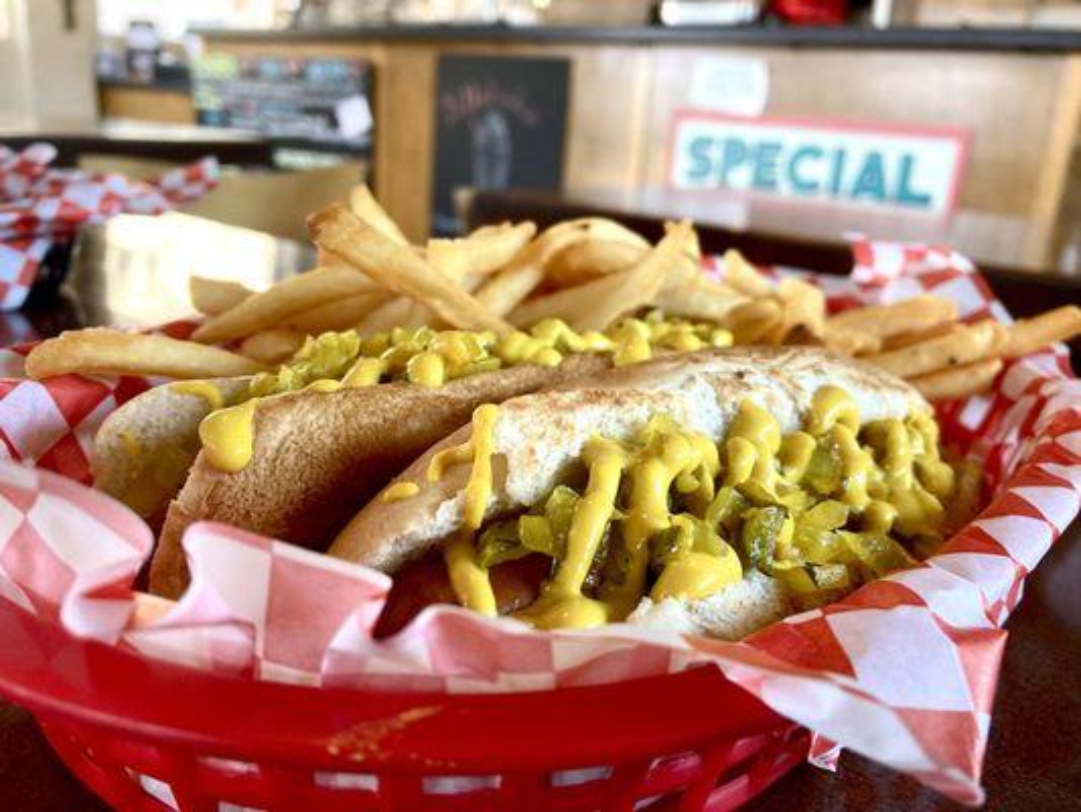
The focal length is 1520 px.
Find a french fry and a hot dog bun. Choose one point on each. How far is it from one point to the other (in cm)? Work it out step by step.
French fry: at (132, 356), depth ≈ 38.9 cm
Hot dog bun: at (617, 417), depth ≈ 36.1 cm
Difference in the image plane ≈ 12.3 cm
Depth difference = 38.9 − 36.1 = 2.8 cm
Straight-line distance = √(difference in the image plane² + depth difference²) = √(12.3² + 2.8²) = 12.6 cm
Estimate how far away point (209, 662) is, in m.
0.322
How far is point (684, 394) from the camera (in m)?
0.370
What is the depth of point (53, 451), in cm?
38.6
